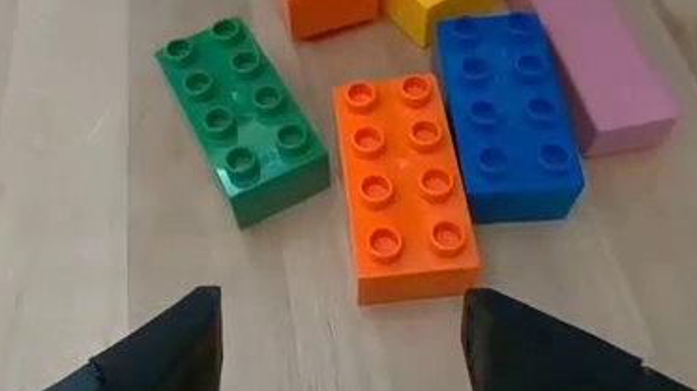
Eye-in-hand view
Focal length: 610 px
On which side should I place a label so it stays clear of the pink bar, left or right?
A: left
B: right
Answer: A
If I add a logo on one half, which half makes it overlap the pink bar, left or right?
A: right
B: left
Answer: A
